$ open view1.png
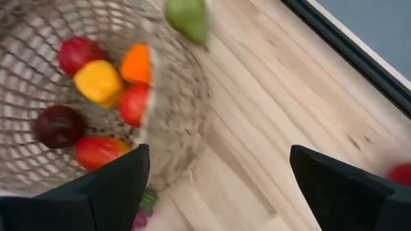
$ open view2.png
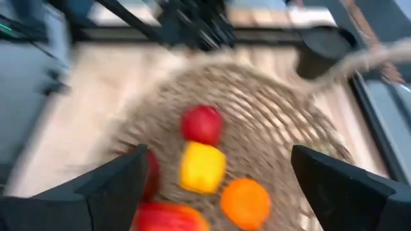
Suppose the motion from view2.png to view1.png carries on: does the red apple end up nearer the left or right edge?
left
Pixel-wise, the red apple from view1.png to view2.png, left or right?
right
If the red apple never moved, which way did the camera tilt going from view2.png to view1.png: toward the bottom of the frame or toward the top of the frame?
toward the bottom of the frame
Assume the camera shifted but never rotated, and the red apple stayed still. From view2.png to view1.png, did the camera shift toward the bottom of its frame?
yes
